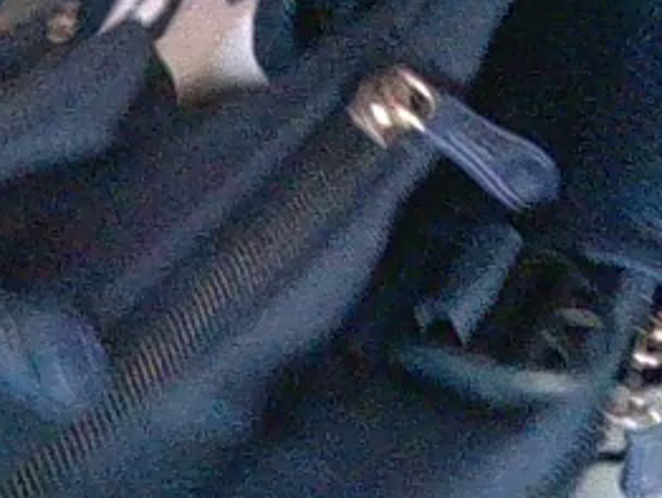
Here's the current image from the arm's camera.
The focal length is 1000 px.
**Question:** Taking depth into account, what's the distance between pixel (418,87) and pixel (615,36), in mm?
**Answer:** 51 mm

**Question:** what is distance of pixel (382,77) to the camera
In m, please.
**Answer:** 0.192 m

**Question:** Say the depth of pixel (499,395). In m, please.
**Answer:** 0.181 m

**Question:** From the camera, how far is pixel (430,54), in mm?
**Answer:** 200 mm

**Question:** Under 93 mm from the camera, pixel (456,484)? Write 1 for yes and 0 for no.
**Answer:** 0

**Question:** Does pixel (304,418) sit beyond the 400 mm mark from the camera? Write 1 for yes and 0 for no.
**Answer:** 0

